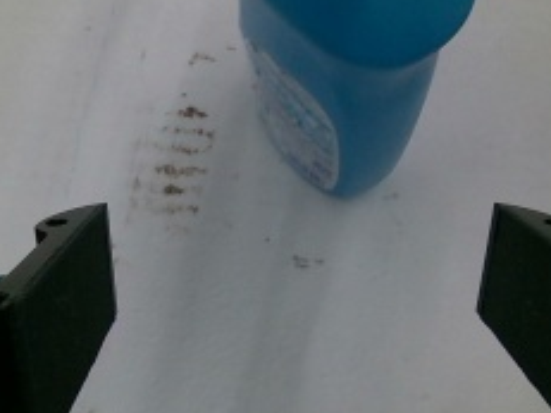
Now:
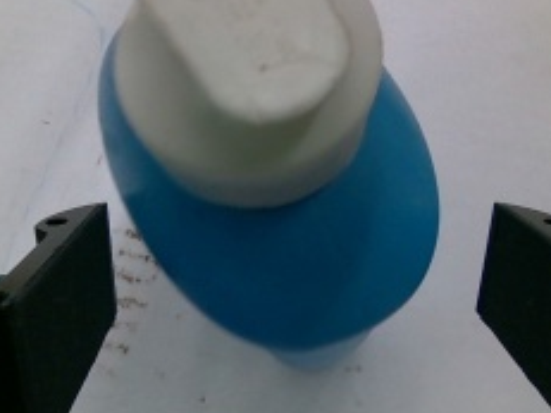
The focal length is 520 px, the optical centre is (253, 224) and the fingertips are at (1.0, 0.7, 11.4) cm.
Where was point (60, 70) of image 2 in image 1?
out of view
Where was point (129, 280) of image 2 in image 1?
[188, 152]
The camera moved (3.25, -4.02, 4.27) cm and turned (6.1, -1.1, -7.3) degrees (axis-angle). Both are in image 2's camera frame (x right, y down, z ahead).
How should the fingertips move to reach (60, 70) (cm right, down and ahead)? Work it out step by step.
Match in image 1: out of view, so can't triangulate
Depth by eye ≈ 28.6 cm
Right of the camera = (x − centre x) × depth / focal length = (60 − 253) × 28.6 / 520 = -10.6 cm
Down from the camera = (y − centre y) × depth / focal length = (70 − 224) × 28.6 / 520 = -8.5 cm
Offset = (right, down, depth) − fingertips = (-10.6, -8.5, 28.6) − (1.0, 0.7, 11.4) = (-11.6, -9.2, 17.2) cm
Would the fingertips close on that exact spot? no
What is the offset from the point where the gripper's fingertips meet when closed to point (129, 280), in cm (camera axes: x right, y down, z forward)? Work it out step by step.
Match in image 1: (188, 152)
Lens distortion: small
Without the rotation = (188, 152) rotated by (-6.1, 1.1, 7.3) degrees = (205, 201)
Parallax in y = 201 − 280 = -79 px
Pixels from centre = 201 − 224 = -23 px
Depth = (focal length × move down − pixels from centre × move ahead) / parallax = (520 × (-4.02) − (-23) × 4.27) / (-79) = (-2090.4 − (-98.21)) / (-79) = -1992.19 / (-79) = 25.2 cm
Right of the camera = (x − centre x) × depth / focal length = (129 − 253) × 25.2 / 520 = -6.0 cm
Down from the camera = (y − centre y) × depth / focal length = (280 − 224) × 25.2 / 520 = 2.7 cm
Offset = (right, down, depth) − fingertips = (-6.0, 2.7, 25.2) − (1.0, 0.7, 11.4) = (-7.0, 2.0, 13.8) cm
Would the fingertips close on that exact spot? no
